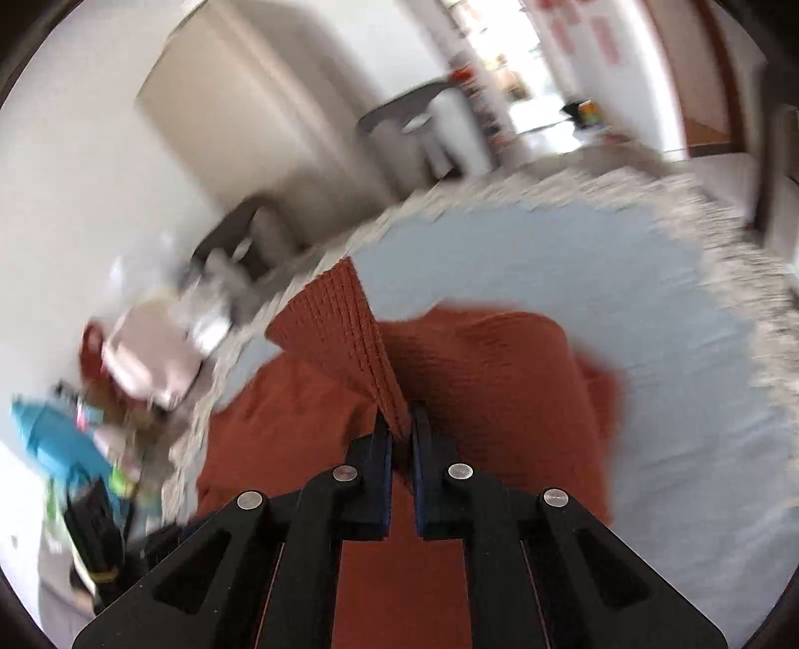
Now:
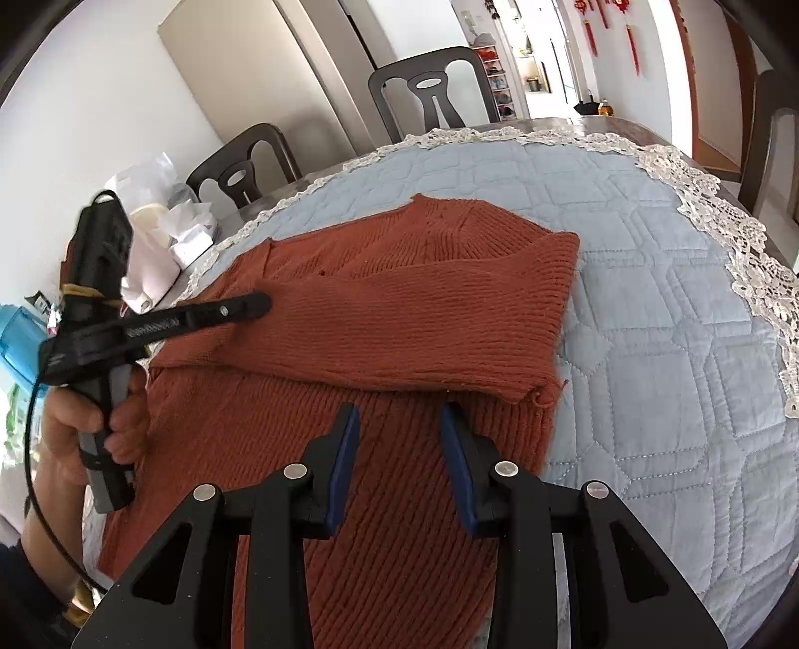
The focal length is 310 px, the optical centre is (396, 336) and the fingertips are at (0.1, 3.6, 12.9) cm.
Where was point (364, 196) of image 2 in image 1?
[378, 286]
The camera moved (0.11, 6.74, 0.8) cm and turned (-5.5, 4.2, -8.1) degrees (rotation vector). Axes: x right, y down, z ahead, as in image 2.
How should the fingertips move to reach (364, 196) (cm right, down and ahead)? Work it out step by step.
Match in image 1: (378, 286)
Lens distortion: too large to triangulate
Estimated depth: about 30.4 cm
Right of the camera: about -3.3 cm
Down from the camera: about -14.9 cm
From the fingertips = (right, down, depth) - fingertips = (-3.3, -14.9, 30.4) - (0.1, 3.6, 12.9) = (-3.4, -18.5, 17.5) cm
Between the fingers? no
